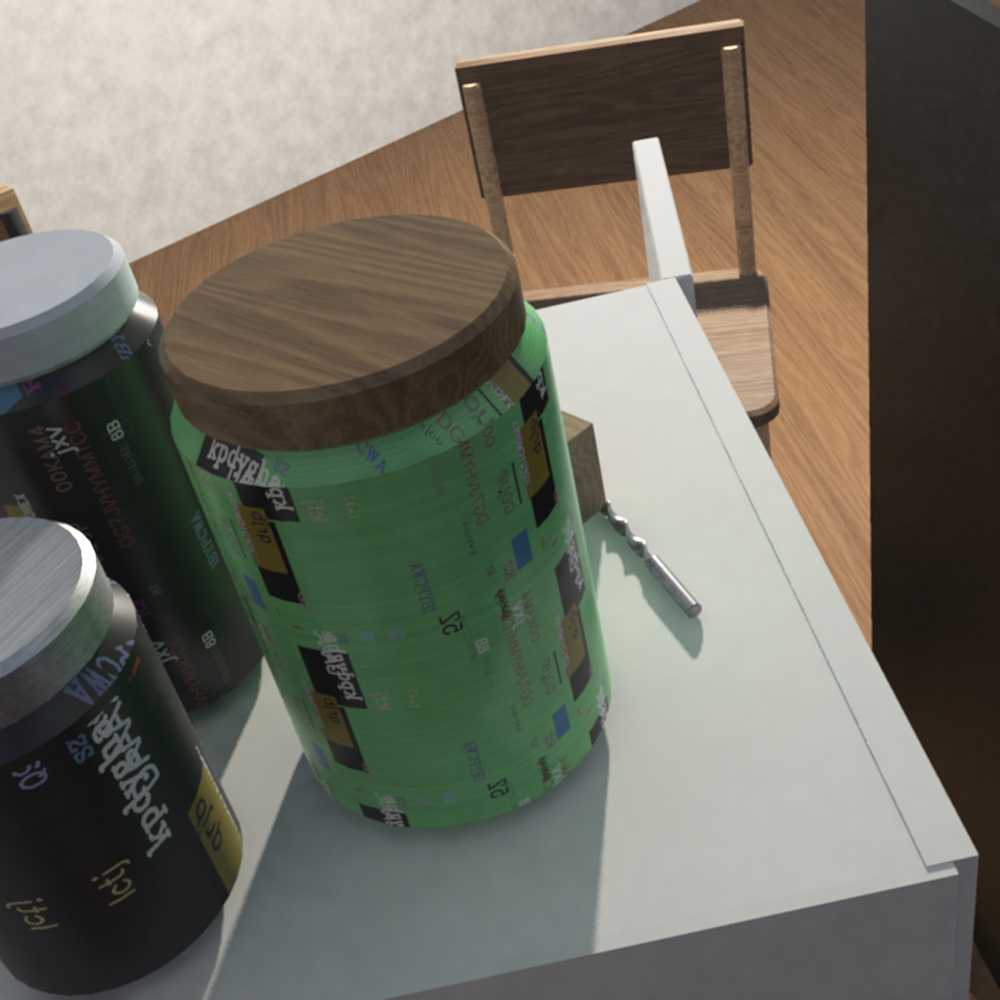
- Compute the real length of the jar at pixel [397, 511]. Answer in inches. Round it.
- Measured along its longest side, the jar at pixel [397, 511] is about 6 in.
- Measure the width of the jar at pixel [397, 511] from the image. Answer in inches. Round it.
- To fit around the jar at pixel [397, 511], the fingers should spread 3 in.
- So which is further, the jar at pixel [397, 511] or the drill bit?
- Comparing the drill bit and the jar at pixel [397, 511], the more distant object is the drill bit.
